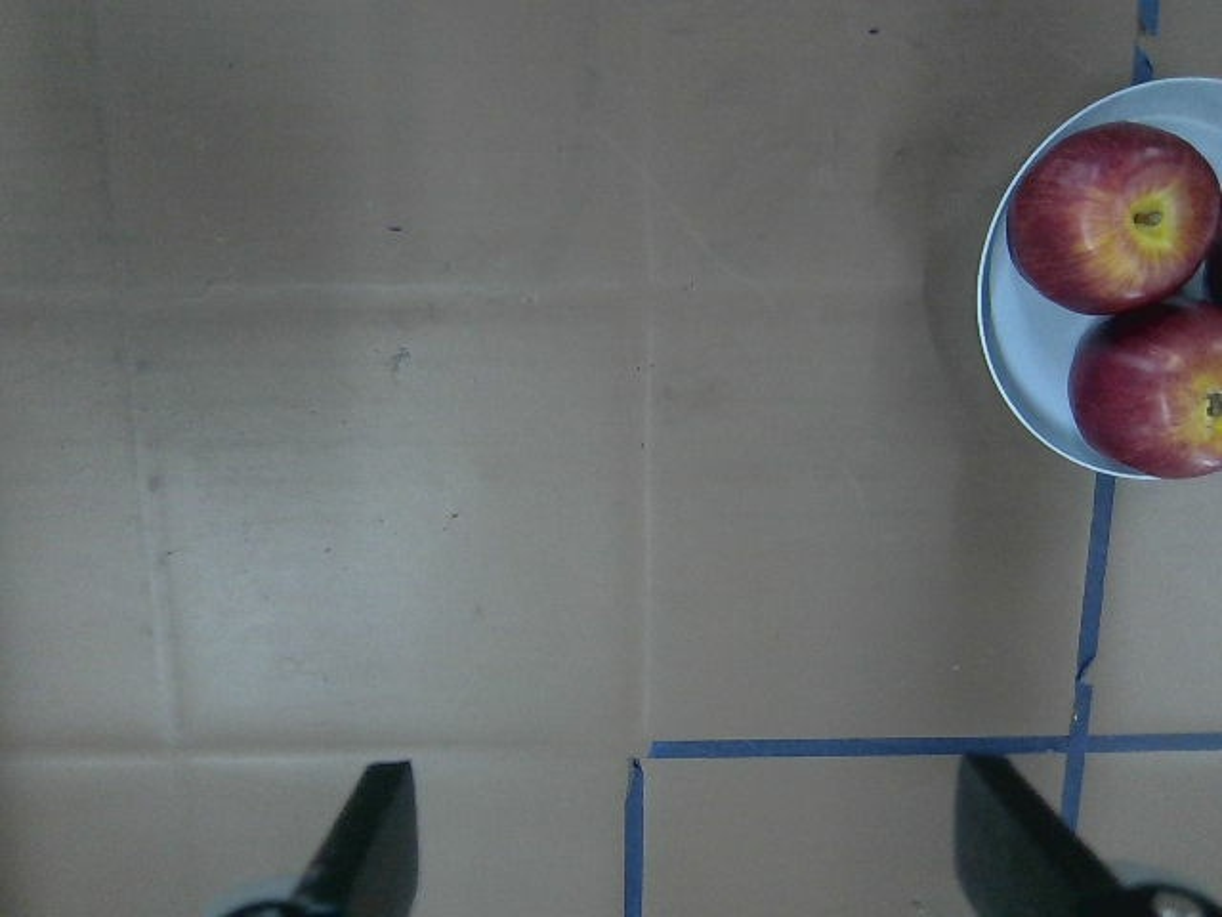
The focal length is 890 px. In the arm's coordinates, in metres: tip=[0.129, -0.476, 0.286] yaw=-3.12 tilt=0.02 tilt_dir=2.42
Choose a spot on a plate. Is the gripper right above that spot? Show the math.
Plate: at (1028, 335)
Where the gripper would land: (633, 503)
Offset right in the picture: about 0.192 m
Offset up in the picture: about 0.078 m
Picture right, in the arm's axes = (cos(yaw), sin(yaw)) = (cos(-3.12), sin(-3.12)) = (-1.000, -0.022)
Picture up, in the arm's axes = (-sin(yaw), cos(yaw)) = (0.022, -1.000)
Move = offset right * picture right + offset up * picture up = 0.192 * (-1.000, -0.022) + 0.078 * (0.022, -1.000) = (-0.190, -0.082) m
Goal = tip + move = (0.129, -0.476) + (-0.190, -0.082) = (-0.061, -0.558) m
Distance to move = sqrt((-0.190)^2 + (-0.082)^2) = 0.207 m
Lined up (within 0.02 m)? 0.207 >= 0.02, so no
